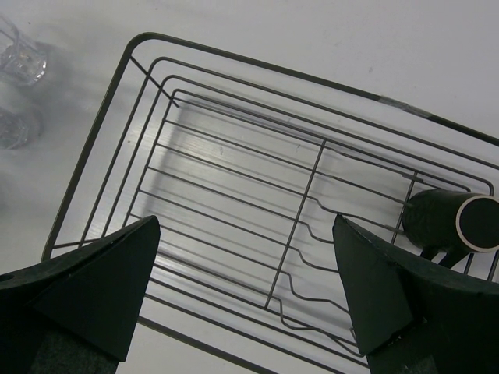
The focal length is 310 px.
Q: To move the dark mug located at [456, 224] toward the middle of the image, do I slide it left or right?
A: left
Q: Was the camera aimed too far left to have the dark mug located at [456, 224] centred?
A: yes
